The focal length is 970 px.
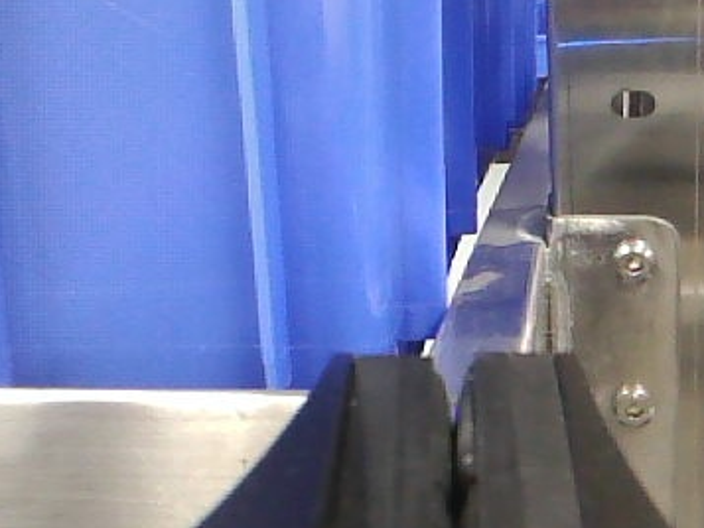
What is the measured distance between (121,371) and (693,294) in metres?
0.165

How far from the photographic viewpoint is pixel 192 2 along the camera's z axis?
0.217 meters

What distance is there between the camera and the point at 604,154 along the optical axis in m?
0.278

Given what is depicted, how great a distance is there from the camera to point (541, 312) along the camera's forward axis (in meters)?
0.255

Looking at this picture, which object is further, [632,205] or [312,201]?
[632,205]

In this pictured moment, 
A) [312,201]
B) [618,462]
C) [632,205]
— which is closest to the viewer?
[618,462]

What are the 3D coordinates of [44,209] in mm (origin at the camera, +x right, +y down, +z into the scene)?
(-72, -13, 237)

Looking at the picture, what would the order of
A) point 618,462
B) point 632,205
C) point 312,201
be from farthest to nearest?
point 632,205 → point 312,201 → point 618,462

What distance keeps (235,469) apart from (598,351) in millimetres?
123

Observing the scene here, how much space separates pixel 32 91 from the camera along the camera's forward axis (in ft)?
0.749

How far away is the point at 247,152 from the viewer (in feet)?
0.722

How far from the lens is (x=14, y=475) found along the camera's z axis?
0.245 meters

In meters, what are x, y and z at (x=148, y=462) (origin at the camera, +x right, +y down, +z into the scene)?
(-0.046, 0.045, 0.239)

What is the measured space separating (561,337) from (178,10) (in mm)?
154

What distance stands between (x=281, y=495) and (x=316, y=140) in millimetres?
146

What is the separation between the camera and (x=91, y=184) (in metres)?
0.234

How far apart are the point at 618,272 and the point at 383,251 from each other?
0.088 m

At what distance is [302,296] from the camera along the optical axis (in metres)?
0.236

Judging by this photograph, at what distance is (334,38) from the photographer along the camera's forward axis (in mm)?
216

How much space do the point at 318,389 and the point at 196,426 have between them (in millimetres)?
135

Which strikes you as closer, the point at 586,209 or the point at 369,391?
the point at 369,391

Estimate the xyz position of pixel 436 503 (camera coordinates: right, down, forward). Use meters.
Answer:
(0.007, 0.020, 0.086)

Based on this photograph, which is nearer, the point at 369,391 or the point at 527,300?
the point at 369,391
